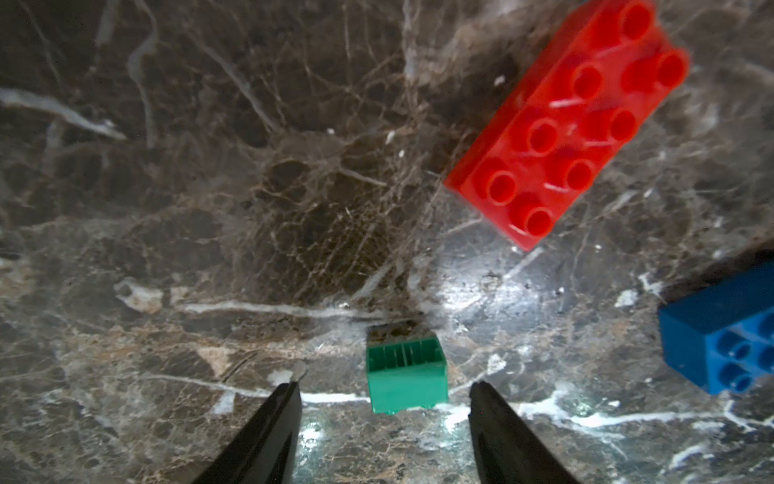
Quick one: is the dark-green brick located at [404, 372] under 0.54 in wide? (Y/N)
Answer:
N
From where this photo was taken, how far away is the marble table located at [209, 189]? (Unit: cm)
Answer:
Approximately 9.5 cm.
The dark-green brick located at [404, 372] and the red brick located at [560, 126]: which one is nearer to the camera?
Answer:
the red brick
